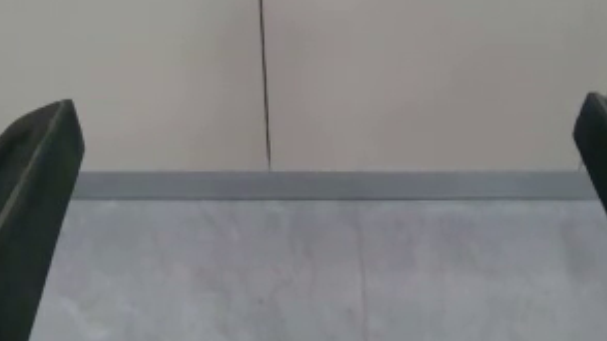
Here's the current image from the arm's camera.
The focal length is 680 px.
Query: Can you tell me which is farther away, pixel (504, 137) or pixel (170, 203)?
Result: Pixel (170, 203)
Query: What's the depth to pixel (104, 176)?
Result: About 99.7 centimeters
Query: What's the spatial distance between pixel (104, 176) and pixel (504, 137)?
Result: About 57.2 centimeters
Query: Now determine: pixel (265, 302) or pixel (523, 44), which is farther from the camera?
Result: Pixel (265, 302)
